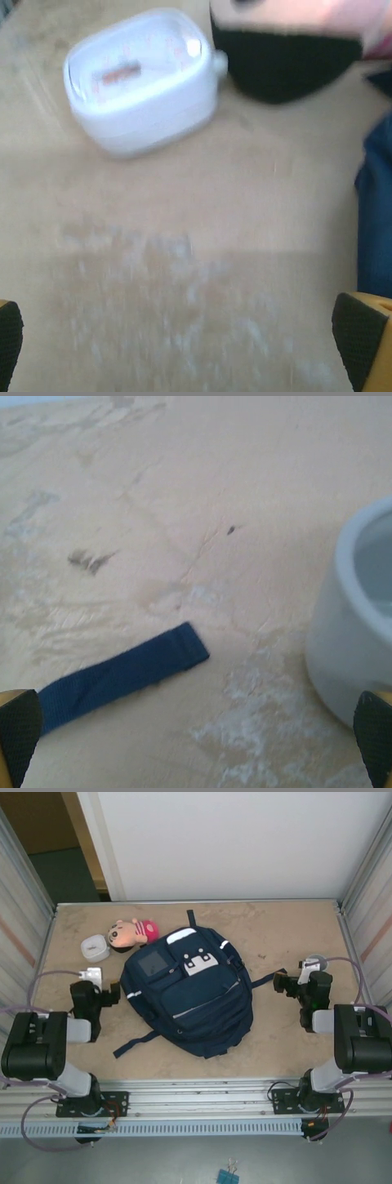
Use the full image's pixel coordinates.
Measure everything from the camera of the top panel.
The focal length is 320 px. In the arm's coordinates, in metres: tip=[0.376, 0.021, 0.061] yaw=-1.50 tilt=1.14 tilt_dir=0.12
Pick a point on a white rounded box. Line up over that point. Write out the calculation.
White rounded box: at (138, 80)
Going straight down, the gripper lands at: (191, 356)
Offset right in the picture ≈ -0.024 m
Offset up in the picture ≈ 0.142 m
Picture right, in the arm's axes = (cos(yaw), sin(yaw)) = (cos(-1.50), sin(-1.50)) = (0.071, -0.997)
Picture up, in the arm's axes = (-sin(yaw), cos(yaw)) = (0.997, 0.071)
Move = offset right * picture right + offset up * picture up = -0.024 * (0.071, -0.997) + 0.142 * (0.997, 0.071) = (0.140, 0.034) m
New position = tip + move = (0.376, 0.021) + (0.140, 0.034) = (0.516, 0.055) m
Length of the move = sqrt(0.140^2 + 0.034^2) = 0.144 m
Lined up to begin with (within 0.02 m)? 0.144 >= 0.02, so no
